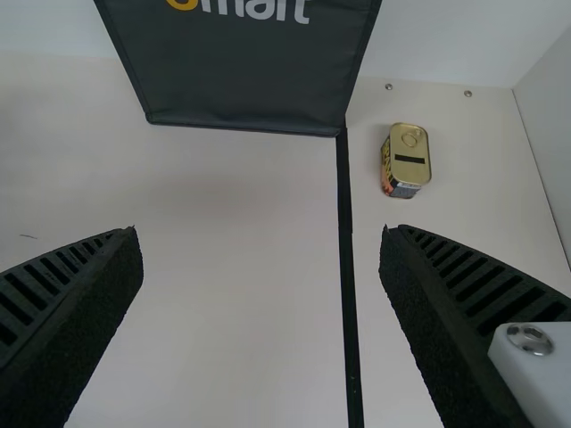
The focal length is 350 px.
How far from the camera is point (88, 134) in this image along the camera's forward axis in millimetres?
513

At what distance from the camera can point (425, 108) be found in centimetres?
58.5

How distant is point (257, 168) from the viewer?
508 millimetres

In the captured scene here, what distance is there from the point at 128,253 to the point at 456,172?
53.2 cm

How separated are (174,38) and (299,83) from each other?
15.8 centimetres

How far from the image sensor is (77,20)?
1.718 ft

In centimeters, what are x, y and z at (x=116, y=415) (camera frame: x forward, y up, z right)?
(36.4, -21.3, -17.8)

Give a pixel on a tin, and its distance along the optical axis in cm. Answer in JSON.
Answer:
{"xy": [411, 160], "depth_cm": 47.8}

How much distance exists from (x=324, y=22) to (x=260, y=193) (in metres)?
0.225

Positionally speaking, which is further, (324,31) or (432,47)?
(432,47)

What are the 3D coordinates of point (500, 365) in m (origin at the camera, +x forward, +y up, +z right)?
(0.061, -0.027, 0.038)

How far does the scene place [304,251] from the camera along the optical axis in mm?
459

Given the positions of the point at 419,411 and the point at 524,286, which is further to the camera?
the point at 419,411

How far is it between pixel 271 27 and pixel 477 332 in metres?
0.390

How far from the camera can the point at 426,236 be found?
103 millimetres

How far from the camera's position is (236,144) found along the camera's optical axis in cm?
52.4

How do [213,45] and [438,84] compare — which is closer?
[213,45]

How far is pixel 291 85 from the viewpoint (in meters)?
0.458
